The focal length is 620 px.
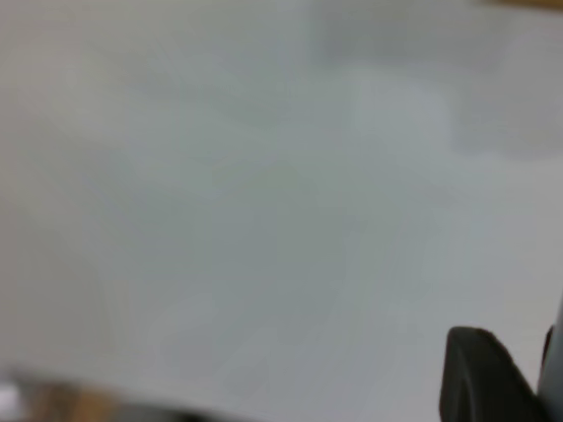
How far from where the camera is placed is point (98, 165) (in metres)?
0.25

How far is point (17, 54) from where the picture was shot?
22.4 cm

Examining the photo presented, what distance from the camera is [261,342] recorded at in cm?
30.1

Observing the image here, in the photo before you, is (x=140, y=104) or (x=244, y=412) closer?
(x=140, y=104)

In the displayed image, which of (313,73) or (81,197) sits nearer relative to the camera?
(313,73)

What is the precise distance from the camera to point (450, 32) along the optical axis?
18.6 cm

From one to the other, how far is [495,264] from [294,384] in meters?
0.13

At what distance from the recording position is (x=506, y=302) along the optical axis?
251mm

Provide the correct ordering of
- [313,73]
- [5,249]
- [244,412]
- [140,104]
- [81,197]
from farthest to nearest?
[244,412], [5,249], [81,197], [140,104], [313,73]

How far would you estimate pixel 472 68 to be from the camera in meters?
0.19

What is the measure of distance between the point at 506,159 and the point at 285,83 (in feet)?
0.26

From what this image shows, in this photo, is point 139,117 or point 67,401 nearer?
point 139,117

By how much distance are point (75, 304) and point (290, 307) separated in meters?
0.12

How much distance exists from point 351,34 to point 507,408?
131 millimetres

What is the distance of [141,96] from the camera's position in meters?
0.23

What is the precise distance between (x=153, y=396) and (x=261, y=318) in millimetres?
102

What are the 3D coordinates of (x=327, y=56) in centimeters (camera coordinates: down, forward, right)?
(-5.0, 19.9, 1.5)

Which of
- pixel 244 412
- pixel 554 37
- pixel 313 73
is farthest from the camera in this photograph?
pixel 244 412

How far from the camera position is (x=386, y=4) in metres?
0.18

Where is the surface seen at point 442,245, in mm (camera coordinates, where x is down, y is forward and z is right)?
(13, 240, 62)

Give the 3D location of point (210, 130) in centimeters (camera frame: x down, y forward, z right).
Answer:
(-3.0, 22.9, -2.6)

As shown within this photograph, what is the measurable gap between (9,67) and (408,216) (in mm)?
159

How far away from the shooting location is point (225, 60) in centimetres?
20.8
